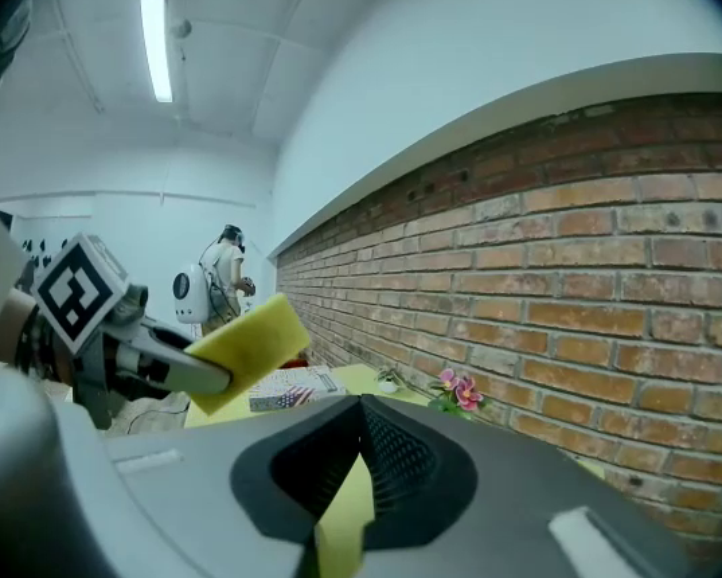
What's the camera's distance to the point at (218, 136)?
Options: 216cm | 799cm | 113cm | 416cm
216cm
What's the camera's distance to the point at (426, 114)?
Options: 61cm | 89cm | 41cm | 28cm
41cm
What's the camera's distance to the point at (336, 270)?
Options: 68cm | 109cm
109cm
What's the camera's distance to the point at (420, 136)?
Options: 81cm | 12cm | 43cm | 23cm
43cm
